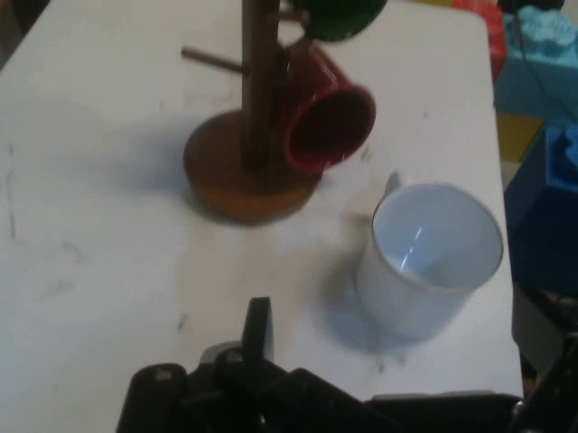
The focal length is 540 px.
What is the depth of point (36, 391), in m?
0.439
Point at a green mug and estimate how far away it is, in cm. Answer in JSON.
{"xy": [338, 20], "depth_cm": 43.9}
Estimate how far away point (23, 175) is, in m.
0.557
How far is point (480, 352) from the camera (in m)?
0.492
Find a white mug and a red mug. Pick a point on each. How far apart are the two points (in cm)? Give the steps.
White mug: at (434, 247), depth ≈ 52.2 cm
Red mug: at (323, 121), depth ≈ 56.8 cm
Difference across the image ≈ 16.5 cm
Depth difference = 56.8 - 52.2 = 4.6 cm
Straight-line distance = sqrt(difference across the image^2 + depth difference^2) = sqrt(16.5^2 + 4.6^2) = 17.1 cm
